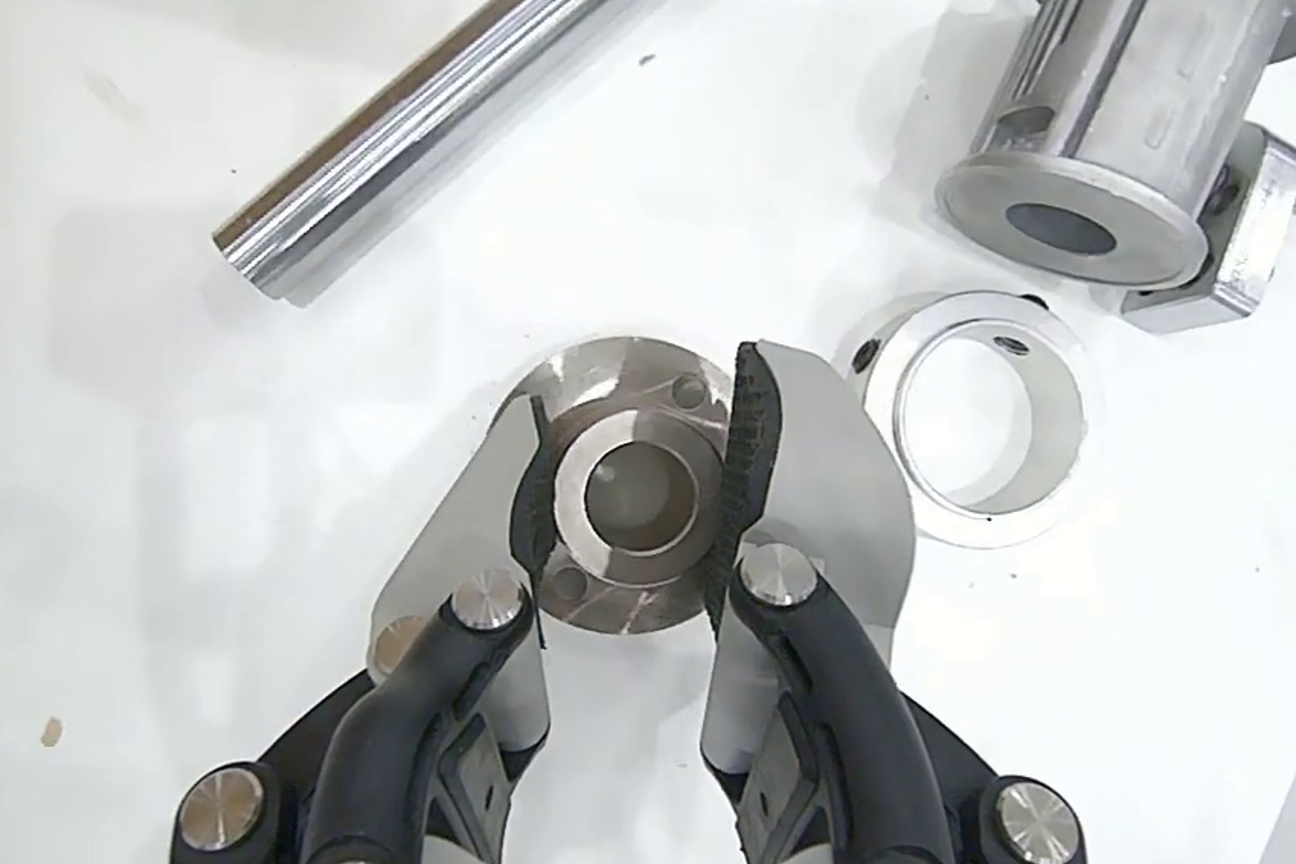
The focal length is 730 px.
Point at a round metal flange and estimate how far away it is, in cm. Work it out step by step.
Location: (1055, 375)
Edge pixels: (937, 300), (1042, 530)
Apparent size = √((1042 - 937)² + (530 - 300)²) = 253 px
Physical size ≈ 5.0 cm
Distance from the camera = focal length · physical size / apparent size = 730 · 5.0 / 253 = 14.4 cm
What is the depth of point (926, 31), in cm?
15.0
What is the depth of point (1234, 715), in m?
0.156
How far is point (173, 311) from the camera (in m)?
0.138
